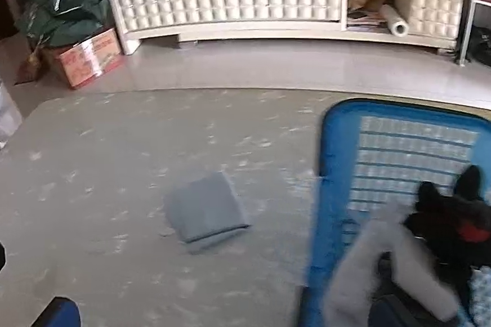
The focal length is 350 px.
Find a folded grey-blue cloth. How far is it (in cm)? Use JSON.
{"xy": [206, 210], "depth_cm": 37.1}
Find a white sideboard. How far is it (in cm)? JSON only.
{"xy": [251, 2], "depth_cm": 136.2}
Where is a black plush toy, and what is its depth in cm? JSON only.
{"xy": [457, 227], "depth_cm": 18.6}
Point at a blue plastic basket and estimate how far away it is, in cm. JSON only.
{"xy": [336, 131], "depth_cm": 23.5}
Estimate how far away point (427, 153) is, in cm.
26.1
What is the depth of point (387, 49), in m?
1.410
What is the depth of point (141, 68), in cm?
150.8
